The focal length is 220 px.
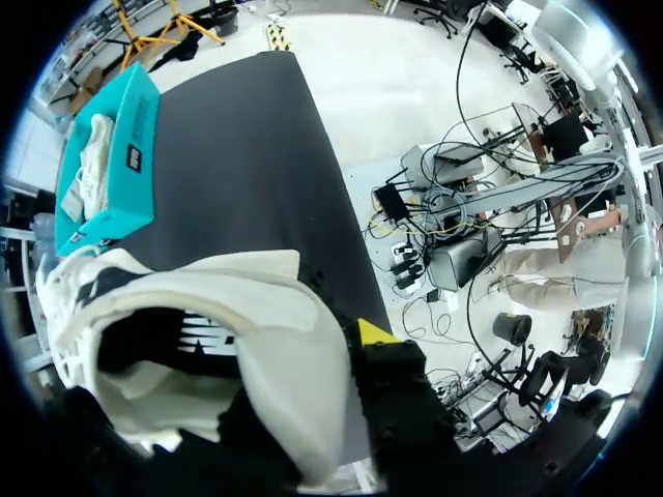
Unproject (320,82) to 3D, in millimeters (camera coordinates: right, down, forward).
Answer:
(-108, -1134, 1222)

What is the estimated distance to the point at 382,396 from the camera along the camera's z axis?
59 millimetres

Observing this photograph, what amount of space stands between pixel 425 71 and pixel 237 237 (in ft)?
6.91

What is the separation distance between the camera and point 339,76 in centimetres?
125.0

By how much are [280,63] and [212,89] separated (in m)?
0.19

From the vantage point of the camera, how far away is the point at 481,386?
1.23m

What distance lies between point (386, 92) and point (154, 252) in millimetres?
1669

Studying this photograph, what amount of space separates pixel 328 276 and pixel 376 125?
122.8 centimetres

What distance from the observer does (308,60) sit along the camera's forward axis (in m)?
1.23

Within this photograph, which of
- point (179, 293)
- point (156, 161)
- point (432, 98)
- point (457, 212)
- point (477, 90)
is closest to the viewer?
point (179, 293)

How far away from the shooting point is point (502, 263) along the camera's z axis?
4.154ft

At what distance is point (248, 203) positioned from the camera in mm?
388

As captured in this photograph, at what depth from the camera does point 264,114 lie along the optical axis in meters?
0.40

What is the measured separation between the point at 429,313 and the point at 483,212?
0.70 meters

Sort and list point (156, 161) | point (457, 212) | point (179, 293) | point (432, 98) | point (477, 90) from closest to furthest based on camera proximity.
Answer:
1. point (179, 293)
2. point (156, 161)
3. point (457, 212)
4. point (432, 98)
5. point (477, 90)

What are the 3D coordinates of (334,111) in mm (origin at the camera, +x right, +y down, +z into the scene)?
(-12, -853, 1219)

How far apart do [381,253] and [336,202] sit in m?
0.74

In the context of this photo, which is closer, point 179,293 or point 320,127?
point 179,293

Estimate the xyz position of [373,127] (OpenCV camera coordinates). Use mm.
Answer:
(242, -752, 1258)

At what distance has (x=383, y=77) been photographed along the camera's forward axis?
1314 mm

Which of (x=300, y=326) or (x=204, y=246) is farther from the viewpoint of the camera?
(x=204, y=246)

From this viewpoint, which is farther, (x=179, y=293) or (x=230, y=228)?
(x=230, y=228)

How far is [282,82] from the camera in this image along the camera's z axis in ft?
1.36
